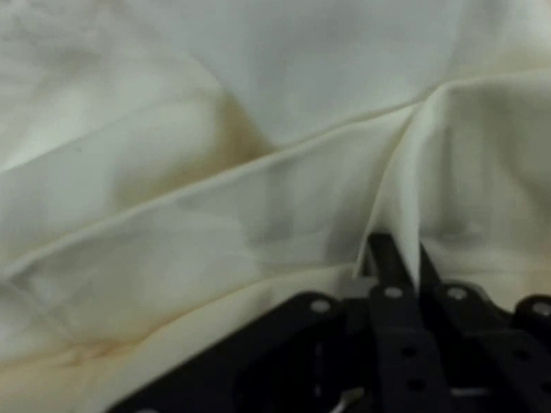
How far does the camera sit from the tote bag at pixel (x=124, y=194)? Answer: 17 cm or so.
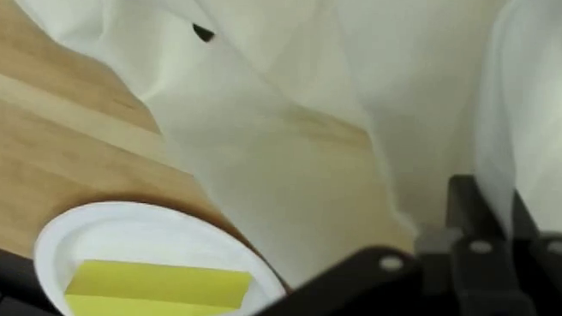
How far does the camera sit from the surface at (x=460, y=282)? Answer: 11 cm or so.
